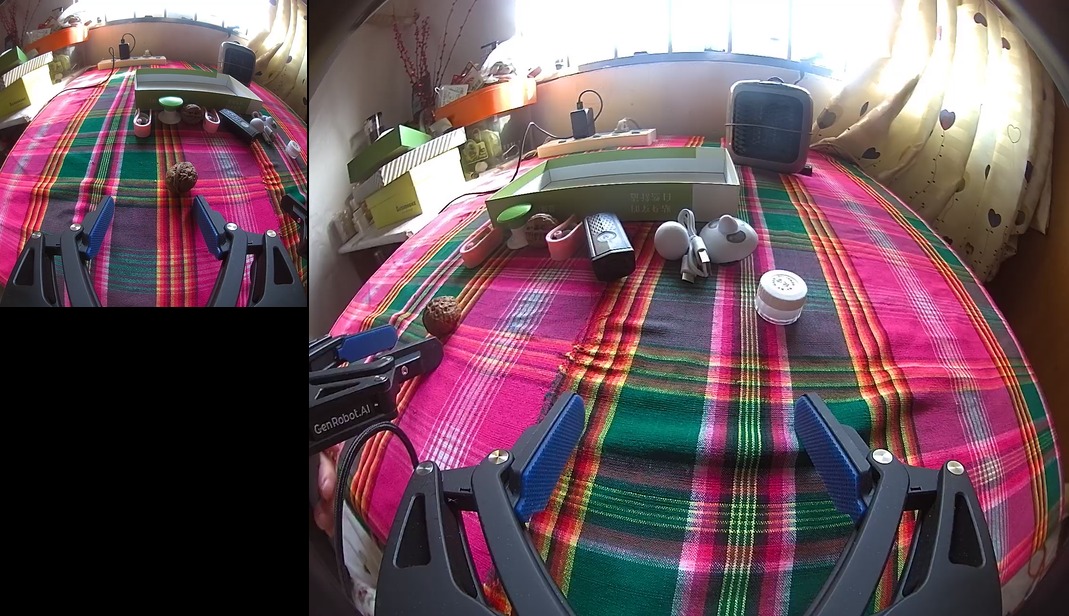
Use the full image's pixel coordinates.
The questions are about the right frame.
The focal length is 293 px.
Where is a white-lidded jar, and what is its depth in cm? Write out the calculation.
Location: (780, 296)
Edge pixels: (756, 290), (805, 303)
Span in pixels = sqrt((805 - 756)^2 + (303 - 290)^2) = 51 px
True span: about 2.7 cm
Depth = focal length * true span / span in pixels = 293 * 2.7 / 51 = 15.5 cm
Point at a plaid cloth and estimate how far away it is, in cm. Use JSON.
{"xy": [878, 285], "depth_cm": 18.2}
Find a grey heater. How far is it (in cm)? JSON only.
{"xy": [769, 126], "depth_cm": 31.3}
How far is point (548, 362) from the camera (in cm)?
13.6
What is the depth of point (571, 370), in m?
0.13
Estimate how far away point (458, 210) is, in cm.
32.2
